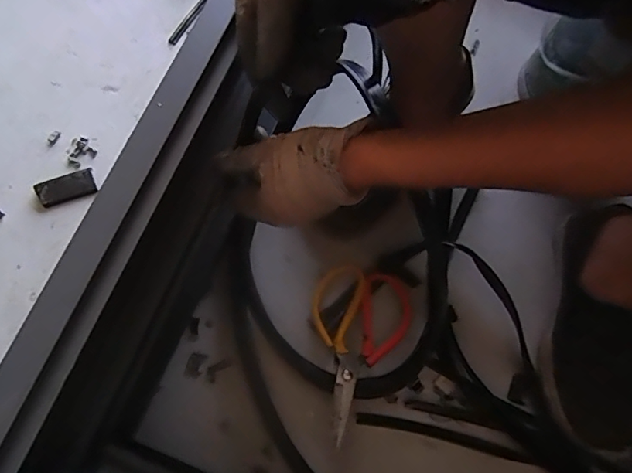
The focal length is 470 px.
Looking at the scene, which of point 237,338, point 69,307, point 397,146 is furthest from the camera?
point 237,338

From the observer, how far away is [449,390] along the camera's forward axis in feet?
1.645

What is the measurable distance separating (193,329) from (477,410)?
0.308 metres

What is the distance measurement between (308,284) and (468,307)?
17.6cm

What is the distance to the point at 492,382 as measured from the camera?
0.512 meters

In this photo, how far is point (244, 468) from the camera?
468 mm

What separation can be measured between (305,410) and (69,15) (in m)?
0.615

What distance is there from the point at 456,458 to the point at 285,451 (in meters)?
0.172

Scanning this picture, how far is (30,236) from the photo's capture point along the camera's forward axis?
522 millimetres

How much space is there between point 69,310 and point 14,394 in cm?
5.5

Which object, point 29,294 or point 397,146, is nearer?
point 397,146

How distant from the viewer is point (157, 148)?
0.313 meters

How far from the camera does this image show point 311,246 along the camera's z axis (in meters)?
0.553

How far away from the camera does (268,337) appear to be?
515 millimetres

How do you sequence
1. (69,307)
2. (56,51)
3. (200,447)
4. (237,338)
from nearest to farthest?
1. (69,307)
2. (200,447)
3. (237,338)
4. (56,51)

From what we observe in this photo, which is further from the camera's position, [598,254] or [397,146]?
[598,254]

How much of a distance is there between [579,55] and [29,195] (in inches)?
25.33

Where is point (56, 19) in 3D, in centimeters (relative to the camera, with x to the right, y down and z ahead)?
(-36.5, -30.5, 64.2)

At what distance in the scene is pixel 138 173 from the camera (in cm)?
30.5

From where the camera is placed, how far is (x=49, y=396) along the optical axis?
269 mm

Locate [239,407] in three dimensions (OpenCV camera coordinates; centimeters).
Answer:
(-8.1, 17.9, 48.8)

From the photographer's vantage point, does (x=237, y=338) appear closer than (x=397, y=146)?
No

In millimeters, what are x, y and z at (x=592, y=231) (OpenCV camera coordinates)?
(281, -5, 510)
